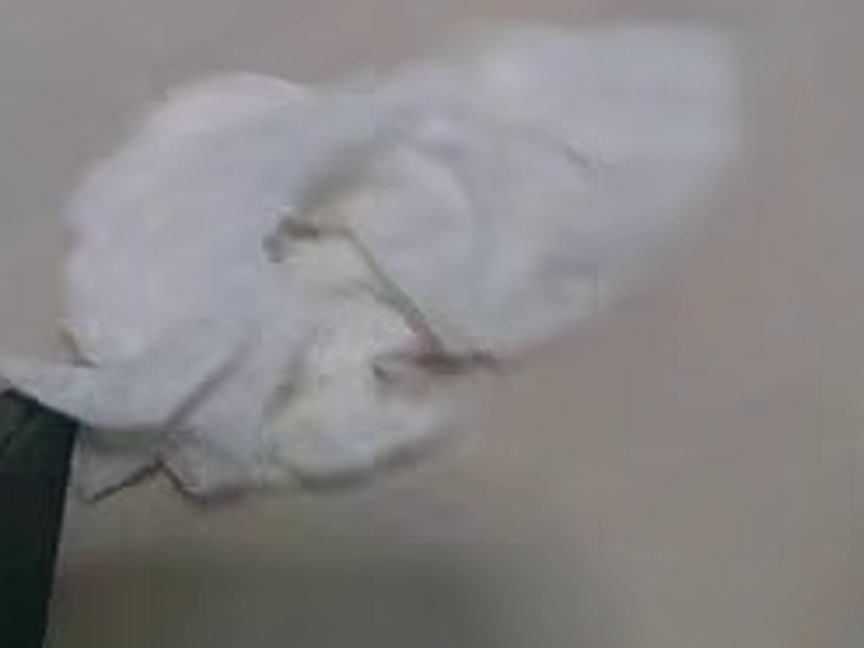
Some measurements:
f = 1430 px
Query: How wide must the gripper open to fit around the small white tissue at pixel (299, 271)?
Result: 0.052 metres.
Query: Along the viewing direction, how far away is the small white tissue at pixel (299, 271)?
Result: 0.112 metres.
